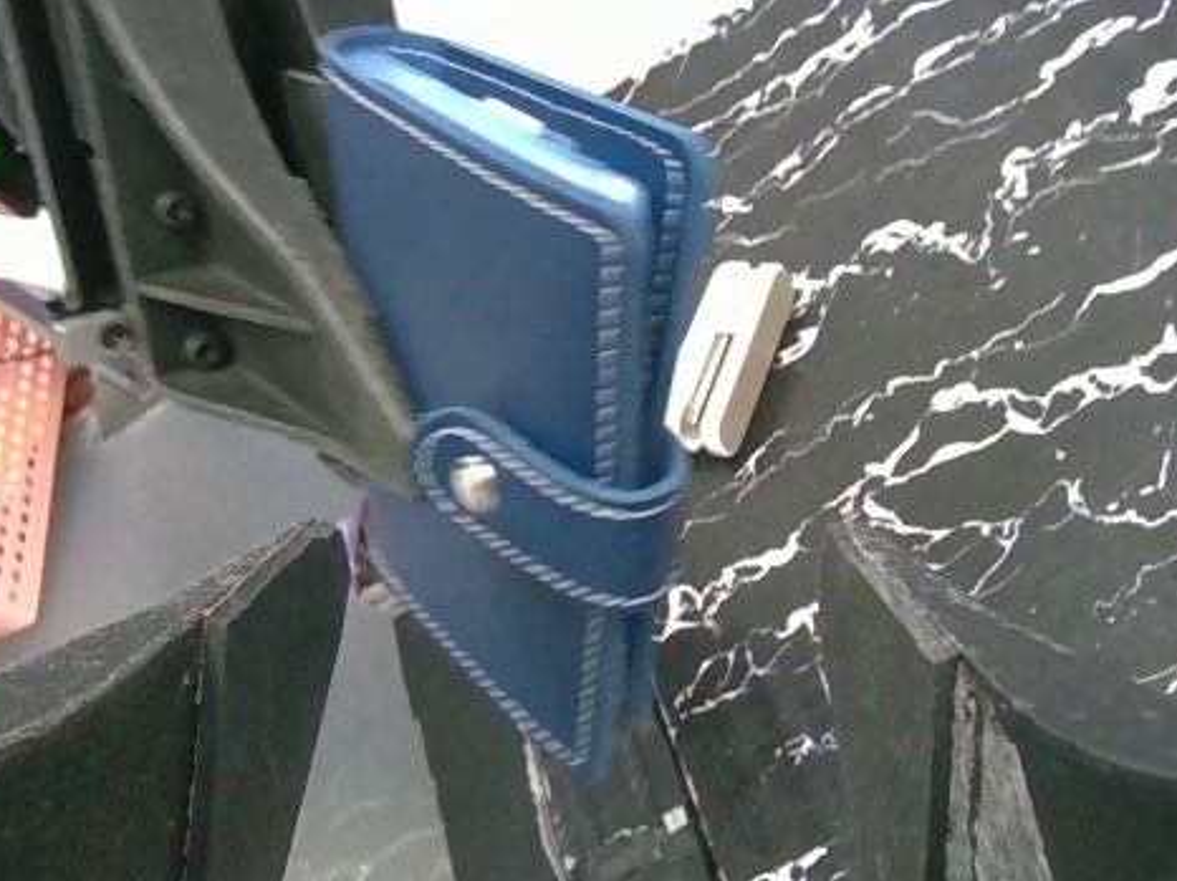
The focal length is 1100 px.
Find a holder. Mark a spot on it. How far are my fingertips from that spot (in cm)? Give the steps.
Where the fingertips would meet: at (575, 542), depth ≈ 14.9 cm
Holder: at (508, 390), depth ≈ 15.7 cm
Forward = object depth − fingertip depth = 15.7 − 14.9 = 0.8 cm
Right of the fingertips ≈ -1.0 cm
Down from the fingertips ≈ -2.1 cm
Straight-line distance = √(forward² + right² + down²) = √(0.8² + (-1.0)² + (-2.1)²) = 2.5 cm
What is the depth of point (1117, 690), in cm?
8.3
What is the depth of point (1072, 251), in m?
0.515
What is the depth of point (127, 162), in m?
0.205
